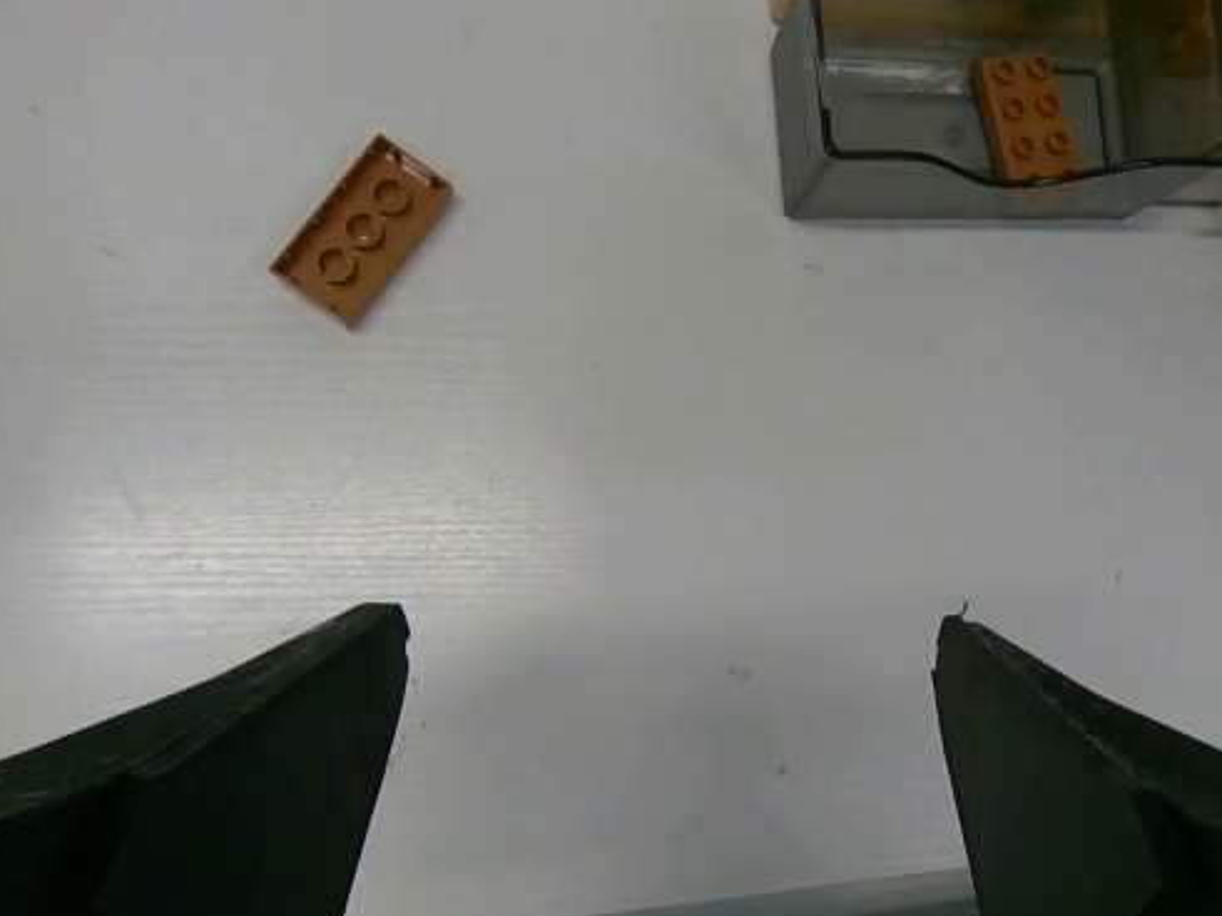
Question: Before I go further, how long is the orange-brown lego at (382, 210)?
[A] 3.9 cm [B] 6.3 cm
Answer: B

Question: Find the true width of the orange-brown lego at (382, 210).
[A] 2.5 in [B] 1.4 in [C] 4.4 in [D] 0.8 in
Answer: B

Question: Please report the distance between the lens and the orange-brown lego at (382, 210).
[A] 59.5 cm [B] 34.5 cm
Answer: B

